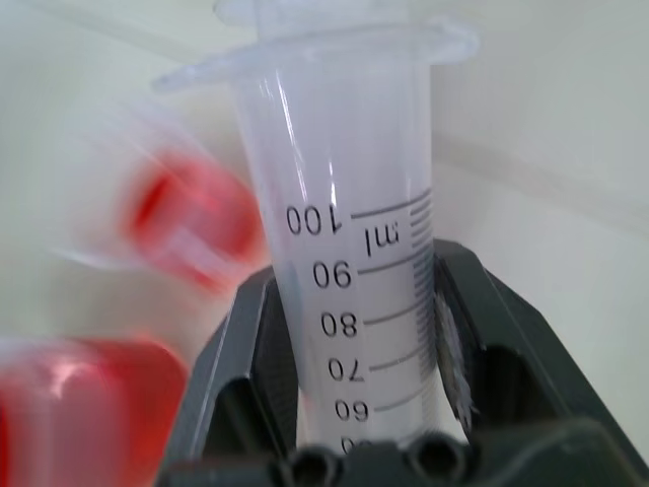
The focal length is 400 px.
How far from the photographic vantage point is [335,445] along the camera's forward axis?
0.284ft

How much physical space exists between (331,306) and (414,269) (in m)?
0.017

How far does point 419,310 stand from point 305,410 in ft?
0.110

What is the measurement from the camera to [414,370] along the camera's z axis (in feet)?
0.272

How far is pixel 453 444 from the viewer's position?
0.059 meters

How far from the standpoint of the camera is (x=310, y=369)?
0.082 m

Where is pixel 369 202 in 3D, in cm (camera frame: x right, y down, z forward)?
(0.9, -0.7, 6.9)

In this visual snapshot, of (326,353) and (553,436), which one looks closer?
(553,436)

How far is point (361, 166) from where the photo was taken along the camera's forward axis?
6.8 centimetres

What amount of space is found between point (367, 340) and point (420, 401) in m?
0.023

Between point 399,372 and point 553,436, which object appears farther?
point 399,372

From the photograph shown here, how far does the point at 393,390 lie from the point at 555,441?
3.1cm

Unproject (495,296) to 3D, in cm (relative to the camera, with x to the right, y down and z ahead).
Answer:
(2.9, 0.9, 6.6)

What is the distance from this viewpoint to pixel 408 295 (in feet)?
0.249

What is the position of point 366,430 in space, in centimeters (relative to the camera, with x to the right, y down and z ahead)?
(1.0, 3.9, 8.4)

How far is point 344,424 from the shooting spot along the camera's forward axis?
84 millimetres

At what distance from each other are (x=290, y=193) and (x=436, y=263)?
32 mm

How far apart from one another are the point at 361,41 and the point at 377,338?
52 mm

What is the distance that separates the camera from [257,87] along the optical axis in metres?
0.069

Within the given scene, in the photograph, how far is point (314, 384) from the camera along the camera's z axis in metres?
0.084
